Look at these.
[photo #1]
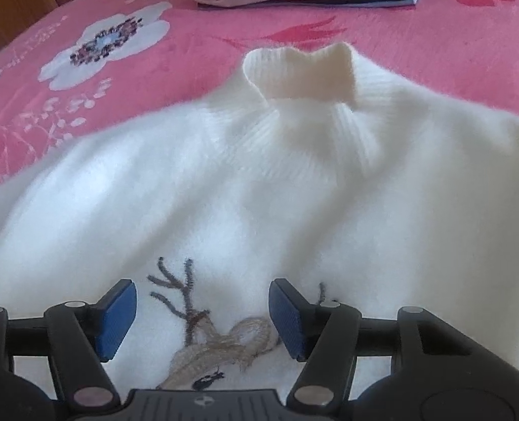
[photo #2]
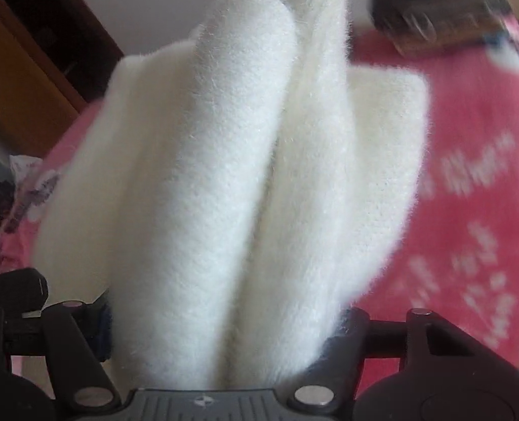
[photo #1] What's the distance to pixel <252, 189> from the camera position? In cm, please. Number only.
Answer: 21.9
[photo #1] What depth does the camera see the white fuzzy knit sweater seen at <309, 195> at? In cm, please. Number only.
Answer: 20.3
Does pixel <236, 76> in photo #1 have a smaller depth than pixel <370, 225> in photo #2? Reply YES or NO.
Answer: NO
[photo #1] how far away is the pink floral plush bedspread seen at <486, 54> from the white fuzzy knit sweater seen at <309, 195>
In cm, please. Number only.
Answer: 20.2
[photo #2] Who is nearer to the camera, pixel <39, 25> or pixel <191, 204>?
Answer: pixel <191, 204>
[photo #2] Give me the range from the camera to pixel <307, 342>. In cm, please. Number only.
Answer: 7.5
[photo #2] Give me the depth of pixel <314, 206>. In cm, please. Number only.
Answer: 8.2
